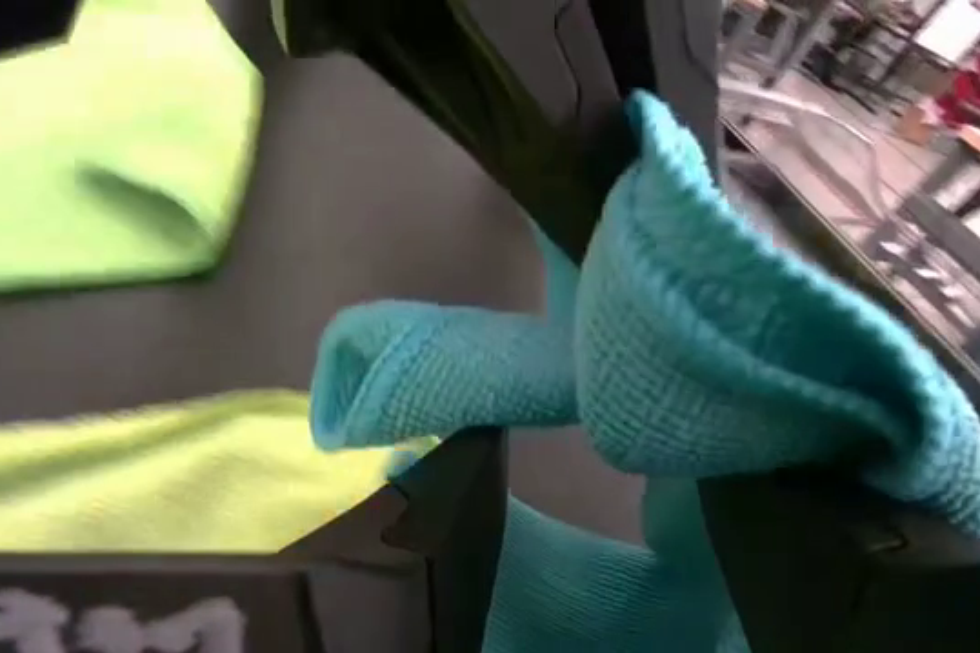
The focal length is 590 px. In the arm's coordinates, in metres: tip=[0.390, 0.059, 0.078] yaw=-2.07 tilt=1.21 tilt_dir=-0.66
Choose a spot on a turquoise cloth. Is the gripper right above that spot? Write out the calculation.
Turquoise cloth: at (728, 366)
Spot straight below the gripper: (445, 615)
Offset right in the image ≈ -0.006 m, ignoring height (the point only appears right of the landing spot because of the viewpoint)
Offset up in the image ≈ -0.020 m, ignoring height (the point only appears above the landing spot because of the viewpoint)
Image right, in the arm's axes = (cos(yaw), sin(yaw)) = (cos(-2.07), sin(-2.07)) = (-0.479, -0.878)
Image up, in the arm's axes = (-sin(yaw), cos(yaw)) = (0.878, -0.479)
Move = offset right × image right + offset up × image up = -0.006 × (-0.479, -0.878) + (-0.020) × (0.878, -0.479) = (-0.015, 0.015) m
New position = tip + move = (0.390, 0.059) + (-0.015, 0.015) = (0.375, 0.074) m
Distance to move = √((-0.015)² + 0.015²) = 0.021 m
Lined up (within 0.02 m)? 0.021 ≥ 0.02, so no
